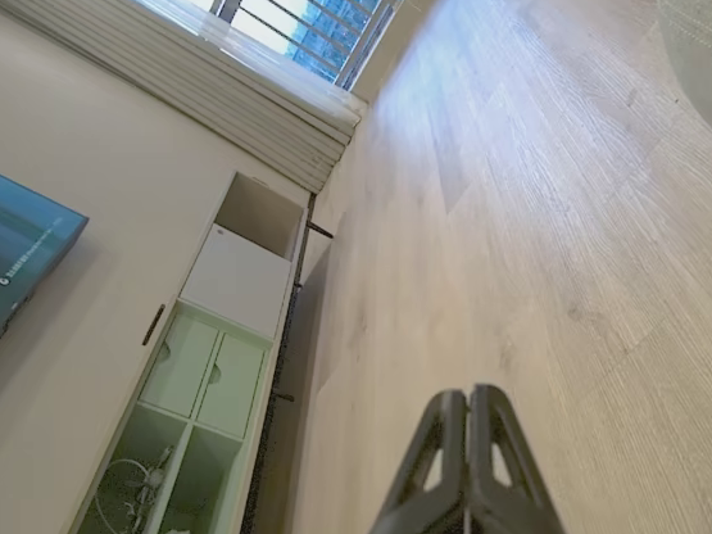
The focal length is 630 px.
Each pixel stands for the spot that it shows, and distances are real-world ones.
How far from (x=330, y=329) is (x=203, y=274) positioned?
442mm

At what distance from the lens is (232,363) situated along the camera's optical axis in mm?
1899

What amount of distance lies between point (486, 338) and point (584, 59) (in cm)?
65.1

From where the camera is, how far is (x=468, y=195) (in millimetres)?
1592

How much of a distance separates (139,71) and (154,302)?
1.75m

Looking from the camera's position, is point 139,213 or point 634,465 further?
point 139,213

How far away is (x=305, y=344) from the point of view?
242.7 cm

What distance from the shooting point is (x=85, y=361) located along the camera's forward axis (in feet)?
7.17

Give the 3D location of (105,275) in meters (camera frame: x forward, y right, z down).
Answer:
(2.555, -0.919, 0.040)

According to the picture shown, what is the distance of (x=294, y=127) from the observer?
3.81m

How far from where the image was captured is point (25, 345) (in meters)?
2.13

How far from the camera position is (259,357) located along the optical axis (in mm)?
1983

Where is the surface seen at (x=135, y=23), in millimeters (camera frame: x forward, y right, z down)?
(3659, -1145, -1279)

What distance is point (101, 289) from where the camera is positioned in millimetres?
2491

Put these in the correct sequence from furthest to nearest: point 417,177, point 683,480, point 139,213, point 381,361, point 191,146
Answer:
point 191,146
point 139,213
point 417,177
point 381,361
point 683,480

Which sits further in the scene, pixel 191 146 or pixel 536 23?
pixel 191 146

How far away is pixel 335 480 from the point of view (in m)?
1.51

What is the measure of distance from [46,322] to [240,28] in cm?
226.0

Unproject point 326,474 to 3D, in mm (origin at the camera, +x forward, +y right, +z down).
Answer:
(1583, -71, 518)

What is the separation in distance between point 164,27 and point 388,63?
1.20 meters

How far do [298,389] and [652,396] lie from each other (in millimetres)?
1638

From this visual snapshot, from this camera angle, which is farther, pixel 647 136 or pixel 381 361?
pixel 381 361

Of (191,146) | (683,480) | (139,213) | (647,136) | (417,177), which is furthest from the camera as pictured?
(191,146)
